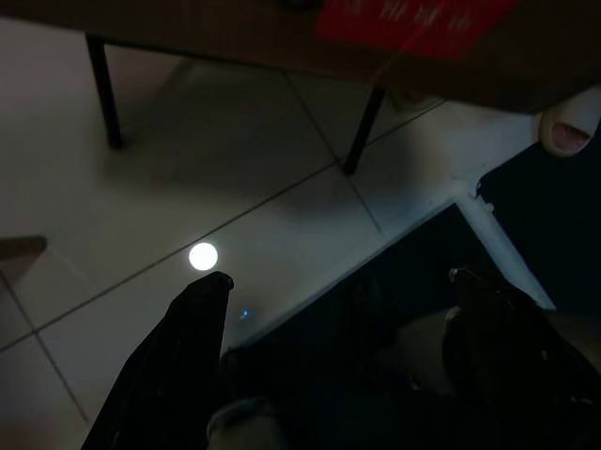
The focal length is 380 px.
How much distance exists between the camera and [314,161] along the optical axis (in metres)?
0.759

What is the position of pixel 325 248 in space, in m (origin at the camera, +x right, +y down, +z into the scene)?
(0.040, 0.048, 0.735)

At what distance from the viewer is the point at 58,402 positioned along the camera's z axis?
59.1cm

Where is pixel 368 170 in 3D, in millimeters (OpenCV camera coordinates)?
(131, -110, 784)

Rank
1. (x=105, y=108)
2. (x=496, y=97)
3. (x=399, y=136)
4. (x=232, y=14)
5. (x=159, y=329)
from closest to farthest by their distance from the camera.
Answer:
(x=159, y=329) < (x=232, y=14) < (x=496, y=97) < (x=105, y=108) < (x=399, y=136)

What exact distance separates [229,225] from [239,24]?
0.475 metres

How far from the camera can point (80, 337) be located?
620 millimetres

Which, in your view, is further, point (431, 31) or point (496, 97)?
point (496, 97)

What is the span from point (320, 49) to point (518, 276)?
2.415 ft

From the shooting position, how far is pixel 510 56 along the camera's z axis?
0.274 m

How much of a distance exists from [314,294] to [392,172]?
0.303 meters

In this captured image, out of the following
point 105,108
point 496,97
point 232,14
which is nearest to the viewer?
point 232,14

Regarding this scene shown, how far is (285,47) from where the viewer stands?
282 millimetres

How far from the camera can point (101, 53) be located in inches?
21.70

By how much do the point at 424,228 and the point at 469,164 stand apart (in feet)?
0.604

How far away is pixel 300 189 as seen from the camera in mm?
744

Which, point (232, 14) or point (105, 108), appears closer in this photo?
point (232, 14)

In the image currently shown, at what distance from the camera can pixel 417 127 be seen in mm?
825

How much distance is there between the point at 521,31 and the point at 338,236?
1.720 feet

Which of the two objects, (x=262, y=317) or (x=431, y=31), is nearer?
(x=431, y=31)

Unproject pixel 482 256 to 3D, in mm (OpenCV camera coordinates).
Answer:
(373, 68, 806)

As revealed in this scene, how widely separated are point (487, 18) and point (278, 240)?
1.741 feet

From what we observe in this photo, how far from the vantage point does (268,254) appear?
71.0cm
